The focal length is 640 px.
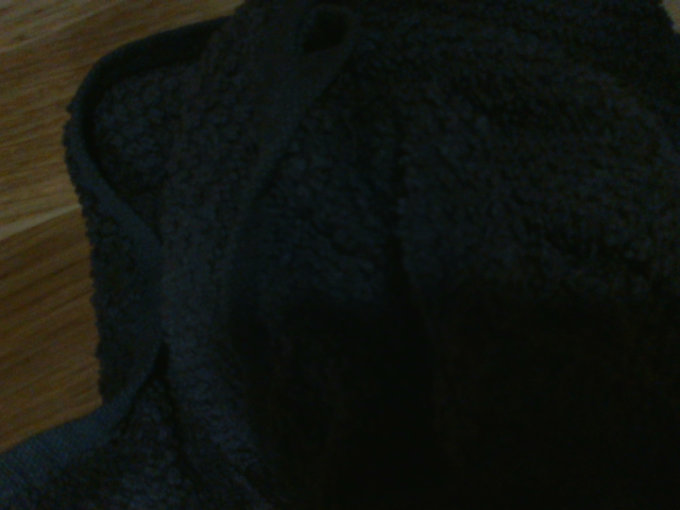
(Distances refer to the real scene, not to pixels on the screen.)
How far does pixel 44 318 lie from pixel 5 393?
0.022 m

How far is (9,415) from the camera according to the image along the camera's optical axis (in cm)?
17.3

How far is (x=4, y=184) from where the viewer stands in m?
0.178

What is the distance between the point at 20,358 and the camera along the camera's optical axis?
174 millimetres

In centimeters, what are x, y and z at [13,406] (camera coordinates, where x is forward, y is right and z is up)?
(17.3, -8.7, -4.2)

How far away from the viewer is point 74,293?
0.571ft

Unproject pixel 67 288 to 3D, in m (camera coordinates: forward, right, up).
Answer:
(0.174, -0.074, -0.011)

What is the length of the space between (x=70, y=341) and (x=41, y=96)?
6.8 centimetres

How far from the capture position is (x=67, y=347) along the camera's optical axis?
0.173 m

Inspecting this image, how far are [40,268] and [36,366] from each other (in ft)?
0.086

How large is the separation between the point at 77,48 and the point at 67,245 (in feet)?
0.182

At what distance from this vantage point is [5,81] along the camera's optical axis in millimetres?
182

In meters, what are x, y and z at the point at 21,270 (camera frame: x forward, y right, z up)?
(0.176, -0.086, -0.006)

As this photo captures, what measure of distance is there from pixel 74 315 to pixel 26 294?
0.58 inches

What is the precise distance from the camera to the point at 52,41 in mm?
182

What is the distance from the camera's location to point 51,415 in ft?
0.565

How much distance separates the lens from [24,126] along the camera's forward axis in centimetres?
18.0
